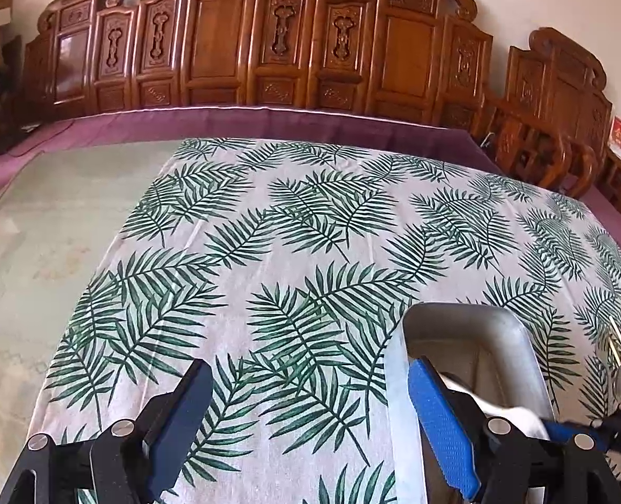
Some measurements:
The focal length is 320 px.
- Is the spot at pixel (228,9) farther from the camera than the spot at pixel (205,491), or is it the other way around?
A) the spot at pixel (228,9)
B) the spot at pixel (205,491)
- A) the spot at pixel (228,9)
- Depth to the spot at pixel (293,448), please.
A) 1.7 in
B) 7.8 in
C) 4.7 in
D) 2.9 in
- B) 7.8 in
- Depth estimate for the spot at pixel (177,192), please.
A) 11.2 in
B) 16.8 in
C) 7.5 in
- B) 16.8 in
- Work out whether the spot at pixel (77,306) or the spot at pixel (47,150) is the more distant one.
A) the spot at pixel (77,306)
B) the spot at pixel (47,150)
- B) the spot at pixel (47,150)
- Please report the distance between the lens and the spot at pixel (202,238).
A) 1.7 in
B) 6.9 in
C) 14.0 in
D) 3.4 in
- C) 14.0 in
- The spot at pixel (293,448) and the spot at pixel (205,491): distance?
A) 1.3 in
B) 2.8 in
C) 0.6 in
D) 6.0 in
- B) 2.8 in
